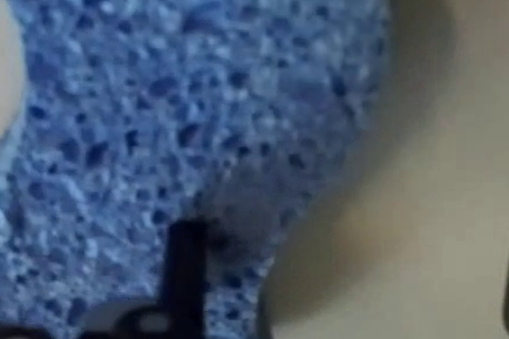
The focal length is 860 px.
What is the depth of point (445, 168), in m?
0.18
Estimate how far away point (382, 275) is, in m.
0.19
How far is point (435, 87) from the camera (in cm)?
16.7
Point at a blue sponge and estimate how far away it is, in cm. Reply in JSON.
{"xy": [201, 11], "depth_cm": 13.9}
